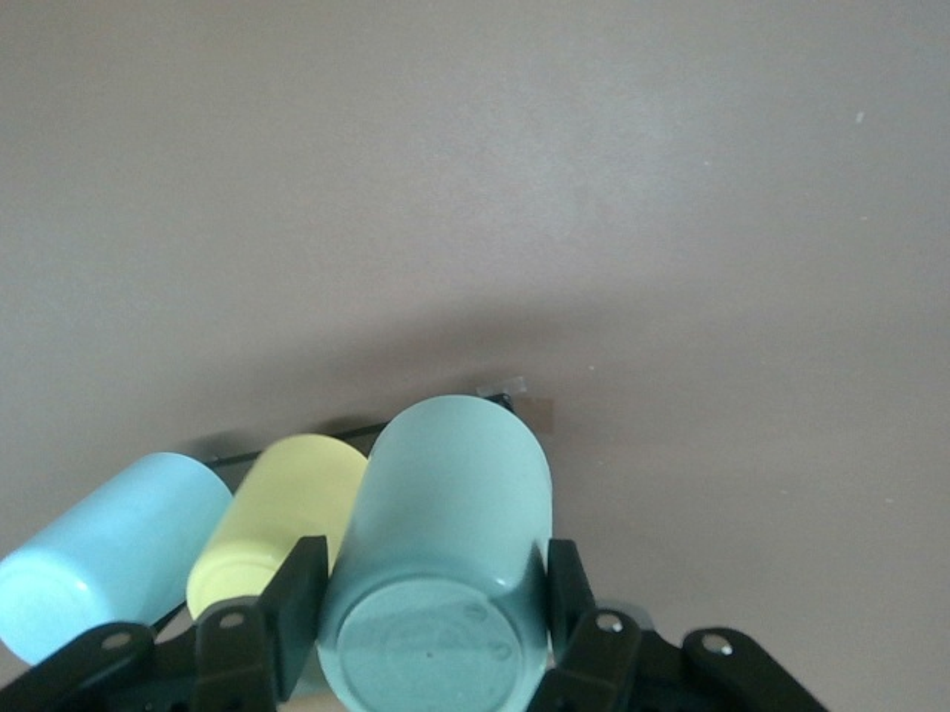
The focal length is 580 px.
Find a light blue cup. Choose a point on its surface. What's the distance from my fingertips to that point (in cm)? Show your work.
Where the fingertips would meet: at (440, 567), depth ≈ 16.4 cm
Light blue cup: at (434, 623), depth ≈ 12.6 cm
Forward = object depth − fingertip depth = 12.6 − 16.4 = -3.8 cm
Right of the fingertips ≈ 0.1 cm
Down from the fingertips ≈ -0.1 cm
Total distance = √(forward² + right² + down²) = √((-3.8)² + 0.1² + (-0.1)²) = 3.8 cm
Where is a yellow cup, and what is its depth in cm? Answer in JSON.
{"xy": [299, 490], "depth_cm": 25.8}
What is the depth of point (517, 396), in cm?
36.4
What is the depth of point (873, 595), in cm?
38.1
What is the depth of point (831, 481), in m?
0.367
